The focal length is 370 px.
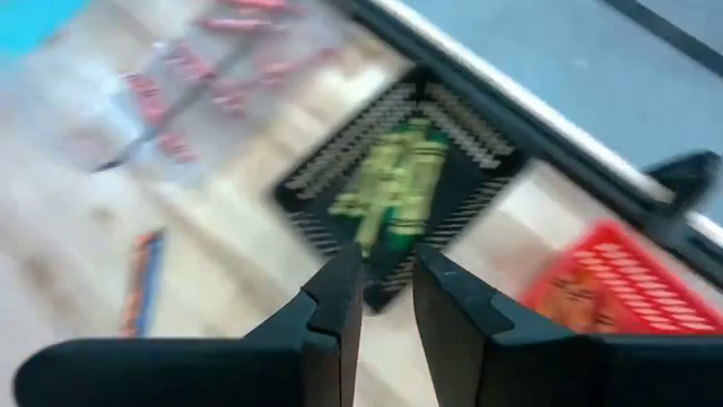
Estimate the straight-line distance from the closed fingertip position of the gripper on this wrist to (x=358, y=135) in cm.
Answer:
18.3

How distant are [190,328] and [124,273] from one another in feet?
0.241

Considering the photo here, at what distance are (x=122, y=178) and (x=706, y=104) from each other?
5.139 feet

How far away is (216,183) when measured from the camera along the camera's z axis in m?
0.313

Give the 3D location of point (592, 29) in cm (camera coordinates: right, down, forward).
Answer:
(79.3, -57.7, 122.1)

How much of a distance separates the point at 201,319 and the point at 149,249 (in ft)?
0.242

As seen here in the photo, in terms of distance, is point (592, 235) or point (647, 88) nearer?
point (592, 235)

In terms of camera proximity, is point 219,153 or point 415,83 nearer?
point 415,83

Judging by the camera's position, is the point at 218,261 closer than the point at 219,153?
Yes

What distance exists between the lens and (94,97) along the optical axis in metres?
0.337

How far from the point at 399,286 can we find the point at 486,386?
180mm

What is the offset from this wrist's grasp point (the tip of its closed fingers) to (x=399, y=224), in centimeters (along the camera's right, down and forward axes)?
(2.2, -0.1, 17.7)

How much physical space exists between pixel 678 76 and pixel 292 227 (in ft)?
4.761

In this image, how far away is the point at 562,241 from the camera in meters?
0.285

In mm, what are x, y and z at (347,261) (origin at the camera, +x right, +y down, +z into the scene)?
(-2, 15, 91)

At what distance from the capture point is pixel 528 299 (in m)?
0.274

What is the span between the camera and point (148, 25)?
352 millimetres

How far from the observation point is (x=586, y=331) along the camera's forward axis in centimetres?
25.9

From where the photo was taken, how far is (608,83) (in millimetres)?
1174

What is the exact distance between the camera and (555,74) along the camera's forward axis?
1.195 m

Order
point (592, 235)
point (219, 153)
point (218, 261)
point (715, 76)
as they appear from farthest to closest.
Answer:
point (715, 76), point (219, 153), point (218, 261), point (592, 235)

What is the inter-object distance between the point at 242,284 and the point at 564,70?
50.69 inches

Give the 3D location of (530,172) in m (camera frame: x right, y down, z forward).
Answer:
(0.142, -0.024, 0.298)

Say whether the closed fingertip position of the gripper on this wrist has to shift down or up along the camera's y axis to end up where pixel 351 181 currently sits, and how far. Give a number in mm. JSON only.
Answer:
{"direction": "up", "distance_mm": 35}

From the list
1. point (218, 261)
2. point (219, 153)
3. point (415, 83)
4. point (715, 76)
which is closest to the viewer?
point (415, 83)

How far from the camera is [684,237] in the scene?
0.850 ft

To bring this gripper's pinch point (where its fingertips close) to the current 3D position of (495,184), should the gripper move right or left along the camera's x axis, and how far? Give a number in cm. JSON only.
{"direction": "right", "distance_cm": 8.9}
